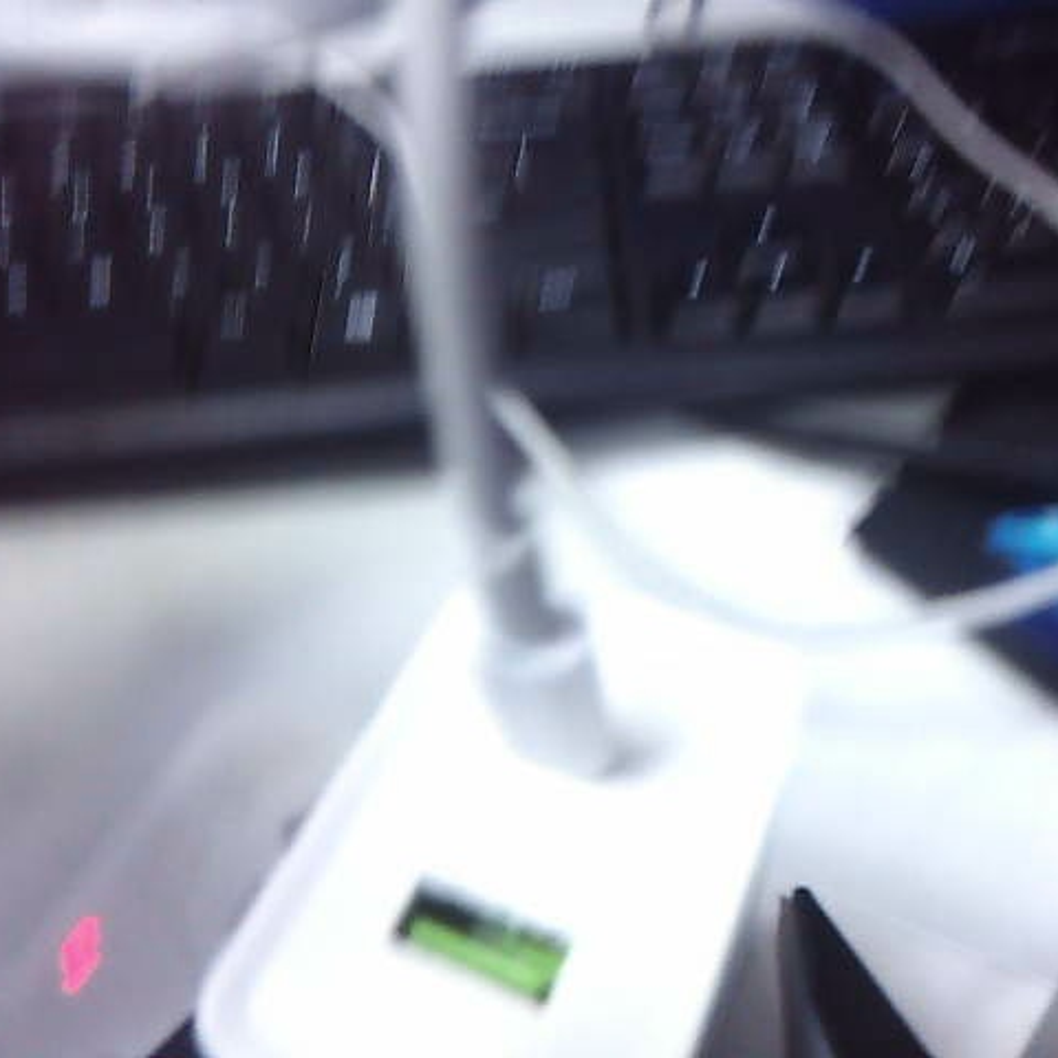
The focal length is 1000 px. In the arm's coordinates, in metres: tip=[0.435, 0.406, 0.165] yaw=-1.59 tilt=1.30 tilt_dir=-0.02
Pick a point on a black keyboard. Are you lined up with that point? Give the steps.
Black keyboard: at (719, 221)
Going straight down, the gripper lands at: (562, 916)
Gap right in the picture ≈ 0.021 m
Gap up in the picture ≈ 0.182 m
Picture right, in the arm's axes = (cos(yaw), sin(yaw)) = (cos(-1.59), sin(-1.59)) = (-0.019, -1.000)
Picture up, in the arm's axes = (-sin(yaw), cos(yaw)) = (1.000, -0.019)
Move = gap right × picture right + gap up × picture up = 0.021 × (-0.019, -1.000) + 0.182 × (1.000, -0.019) = (0.182, -0.024) m
New position = tip + move = (0.435, 0.406) + (0.182, -0.024) = (0.617, 0.382) m
Length of the move = √(0.182² + (-0.024)²) = 0.184 m
Lined up (within 0.02 m)? 0.184 ≥ 0.02, so no
